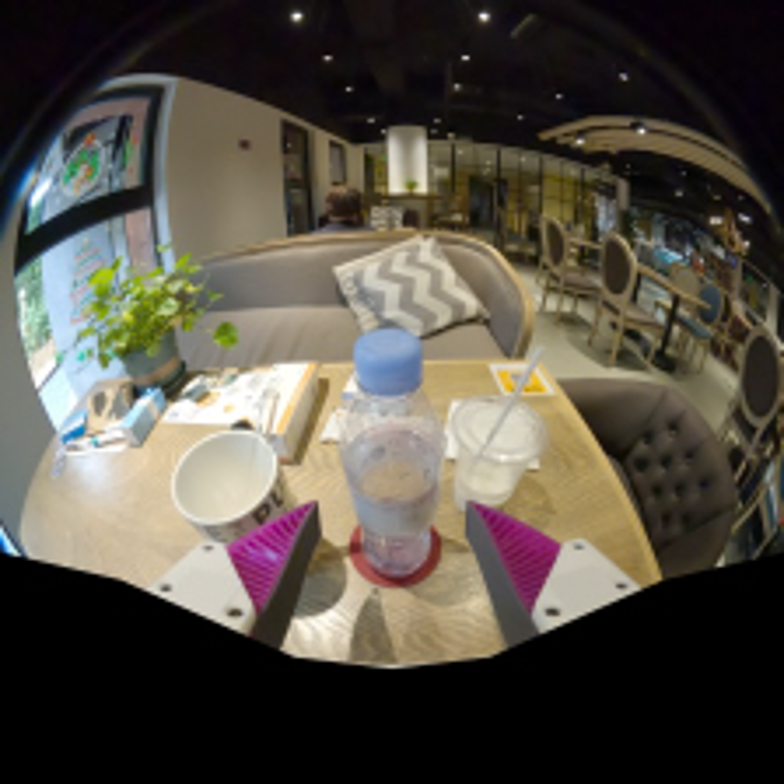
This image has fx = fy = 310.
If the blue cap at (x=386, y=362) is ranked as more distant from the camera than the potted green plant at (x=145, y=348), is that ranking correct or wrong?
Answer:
Wrong.
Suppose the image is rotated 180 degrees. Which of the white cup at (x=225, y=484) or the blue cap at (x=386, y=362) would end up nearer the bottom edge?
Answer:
The blue cap.
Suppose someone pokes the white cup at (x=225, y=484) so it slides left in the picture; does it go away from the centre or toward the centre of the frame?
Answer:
Away from the centre.
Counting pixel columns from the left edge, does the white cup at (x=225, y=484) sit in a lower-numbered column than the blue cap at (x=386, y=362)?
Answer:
Yes.
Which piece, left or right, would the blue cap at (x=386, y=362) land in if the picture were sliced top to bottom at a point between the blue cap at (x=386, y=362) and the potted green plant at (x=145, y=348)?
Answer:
Right.
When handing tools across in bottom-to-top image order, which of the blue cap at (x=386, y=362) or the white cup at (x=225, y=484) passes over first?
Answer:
The white cup.
